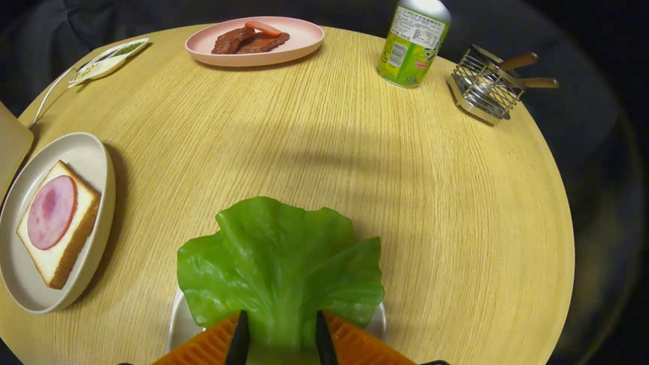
### The round wooden worktop at pixel [412, 186] is less than 11 centimeters from camera, true?
No

### Give me the range from the camera to the lettuce leaf at pixel [280, 268]. [cm] Digits only.
12.4

### What's the camera depth reading for the surface at [271, 315] (cm)? Digits only.
11.0

### distance from camera to the surface at [86, 234] (cm)? Digits only.
13.0

### how far away is the surface at [197, 260] from the camera in this shot
[cm] Digits only.
12.3

